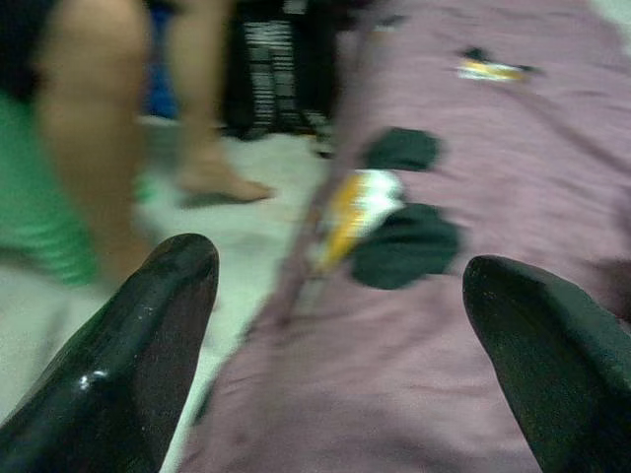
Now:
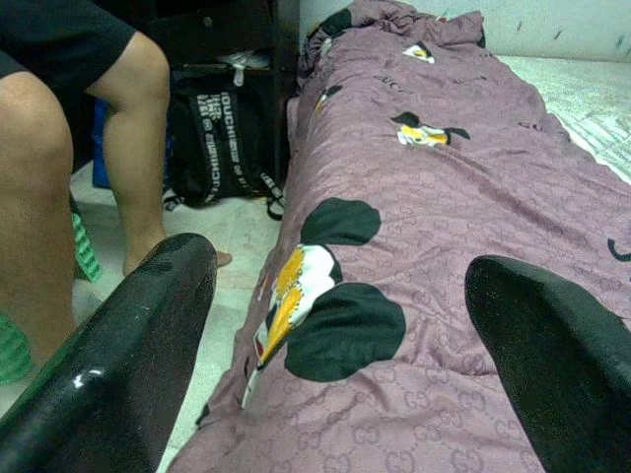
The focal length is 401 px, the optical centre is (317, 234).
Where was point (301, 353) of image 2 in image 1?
[362, 262]
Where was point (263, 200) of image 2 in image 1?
[310, 138]
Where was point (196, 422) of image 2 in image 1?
[241, 336]
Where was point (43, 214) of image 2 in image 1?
[115, 125]
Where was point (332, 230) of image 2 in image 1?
[392, 156]
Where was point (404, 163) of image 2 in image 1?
[471, 97]
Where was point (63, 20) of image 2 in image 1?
out of view
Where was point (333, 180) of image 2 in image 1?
[395, 110]
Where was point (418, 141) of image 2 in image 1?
[487, 77]
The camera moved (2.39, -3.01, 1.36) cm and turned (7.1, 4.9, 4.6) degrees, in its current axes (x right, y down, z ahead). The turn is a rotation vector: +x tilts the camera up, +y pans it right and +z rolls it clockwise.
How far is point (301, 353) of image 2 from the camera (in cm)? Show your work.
Same point in image 1: (362, 262)
Lens distortion: small
With the camera's turn undone = (362, 262) rotated by (-7.1, -4.9, -4.6) degrees = (332, 310)
Parallax in y = 310 - 353 = -43 px
Pixels from centre = 310 - 234 = 76 px
Depth = (focal length * move down - pixels from centre * move ahead) / parallax = (401 * (-3.01) - 76 * 1.36) / (-43) = (-1207.01 - 103.36) / (-43) = -1310.37 / (-43) = 30.5 cm
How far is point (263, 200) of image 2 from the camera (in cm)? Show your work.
Same point in image 1: (310, 138)
Lens distortion: small
With the camera's turn undone = (310, 138) rotated by (-7.1, -4.9, -4.6) degrees = (270, 191)
Parallax in y = 191 - 200 = -9 px, too small to triangulate
Depth ≈ 122.8 cm
